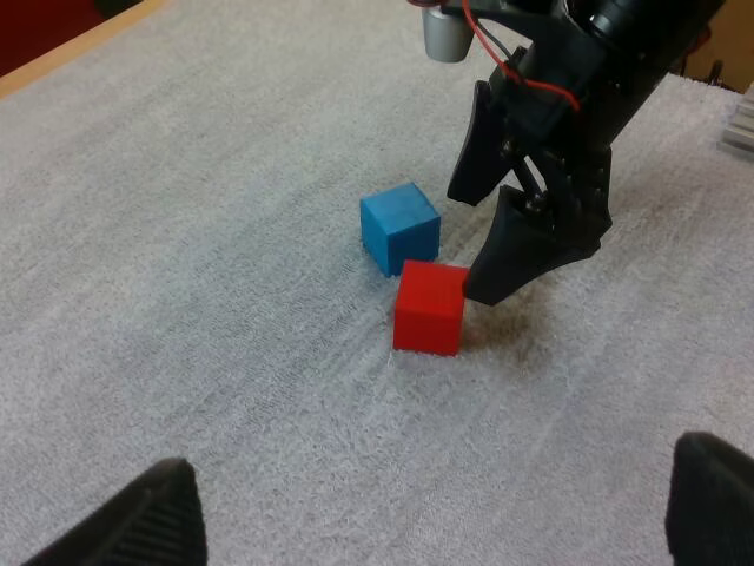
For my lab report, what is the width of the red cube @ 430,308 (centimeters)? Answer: Around 3.9 centimeters, I'd say.
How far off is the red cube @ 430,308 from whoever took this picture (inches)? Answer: The red cube @ 430,308 sits about 16.1 inches away.
